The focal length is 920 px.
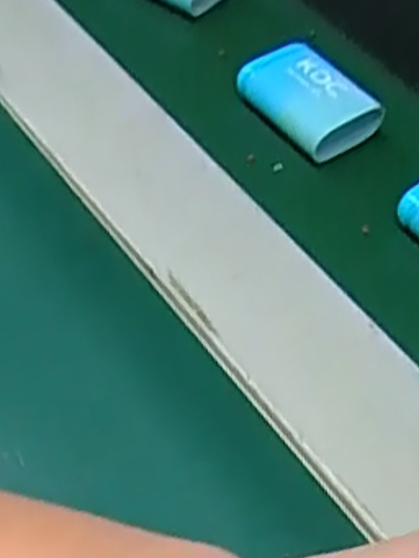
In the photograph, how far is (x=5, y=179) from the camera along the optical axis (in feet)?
1.09

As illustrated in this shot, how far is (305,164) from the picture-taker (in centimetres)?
35.9

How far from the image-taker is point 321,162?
359 millimetres

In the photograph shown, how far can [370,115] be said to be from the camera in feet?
1.19

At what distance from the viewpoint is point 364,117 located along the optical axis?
35.9 cm

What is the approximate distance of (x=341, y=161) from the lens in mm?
363

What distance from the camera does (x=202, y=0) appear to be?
41.6cm
